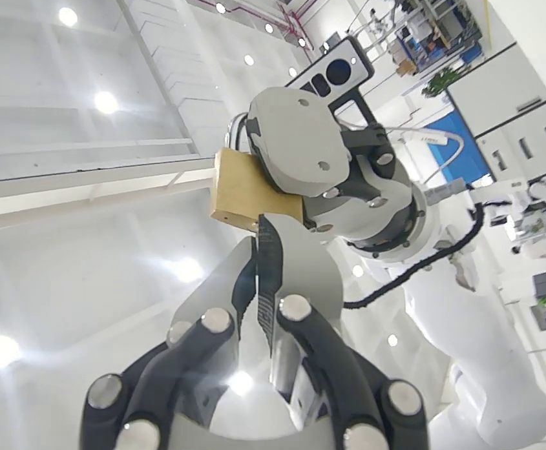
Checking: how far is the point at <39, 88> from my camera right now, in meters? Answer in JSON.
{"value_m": 2.908}
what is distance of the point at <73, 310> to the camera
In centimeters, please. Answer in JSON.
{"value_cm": 233.0}
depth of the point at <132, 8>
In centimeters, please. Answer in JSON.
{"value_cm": 401.1}
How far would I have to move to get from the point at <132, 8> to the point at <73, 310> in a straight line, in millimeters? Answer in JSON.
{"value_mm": 4069}
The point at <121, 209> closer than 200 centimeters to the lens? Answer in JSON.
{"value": false}
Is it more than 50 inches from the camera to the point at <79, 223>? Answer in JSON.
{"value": true}
